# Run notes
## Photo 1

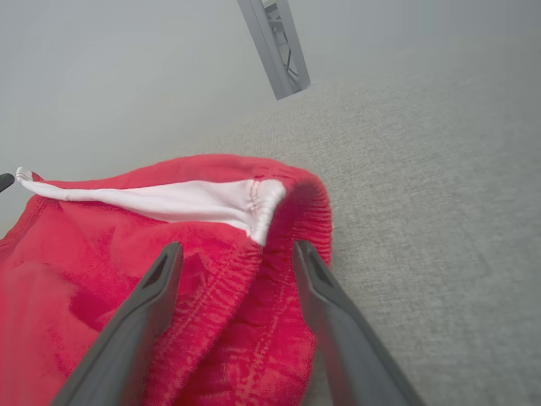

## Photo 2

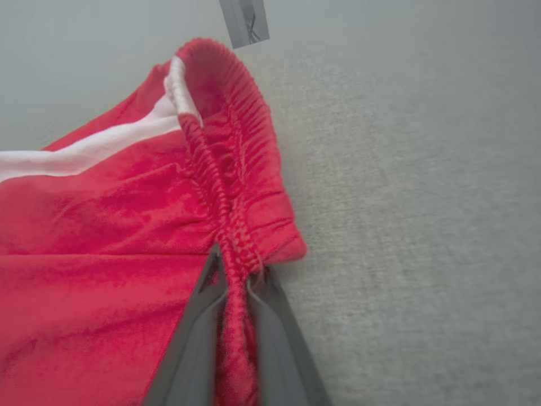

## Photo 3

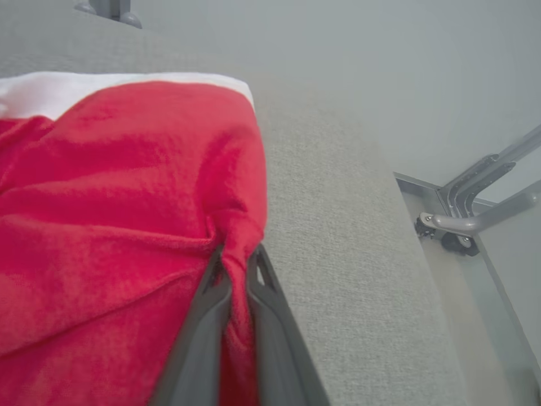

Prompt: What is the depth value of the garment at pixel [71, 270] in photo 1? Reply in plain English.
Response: The camera depth at the garment at pixel [71, 270] in photo 1 is 0.158 m.

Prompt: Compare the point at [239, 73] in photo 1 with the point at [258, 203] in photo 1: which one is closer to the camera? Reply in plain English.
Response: Looking at the point at [239, 73] in photo 1 and the point at [258, 203] in photo 1, what sits nearer the lens is the point at [258, 203] in photo 1.

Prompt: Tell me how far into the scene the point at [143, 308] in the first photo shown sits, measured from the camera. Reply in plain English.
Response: Measured from the camera, the point at [143, 308] in the first photo shown is 0.070 m away.

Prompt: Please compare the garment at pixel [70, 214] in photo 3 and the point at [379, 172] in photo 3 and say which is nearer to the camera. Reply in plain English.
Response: Of the point at [379, 172] in photo 3 and the garment at pixel [70, 214] in photo 3, the one nearer the lens is the garment at pixel [70, 214] in photo 3.

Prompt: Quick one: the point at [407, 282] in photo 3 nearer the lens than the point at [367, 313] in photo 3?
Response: no

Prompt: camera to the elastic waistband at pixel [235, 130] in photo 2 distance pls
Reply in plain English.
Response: The depth of the elastic waistband at pixel [235, 130] in photo 2 is 0.114 m.

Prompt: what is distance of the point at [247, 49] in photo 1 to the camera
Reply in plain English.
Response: Along the camera's viewing axis, the point at [247, 49] in photo 1 is 0.507 m out.

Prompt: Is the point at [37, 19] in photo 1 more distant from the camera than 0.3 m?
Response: yes

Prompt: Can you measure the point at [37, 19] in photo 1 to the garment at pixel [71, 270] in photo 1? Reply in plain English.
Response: The Euclidean distance from the point at [37, 19] in photo 1 to the garment at pixel [71, 270] in photo 1 measures 0.543 m.

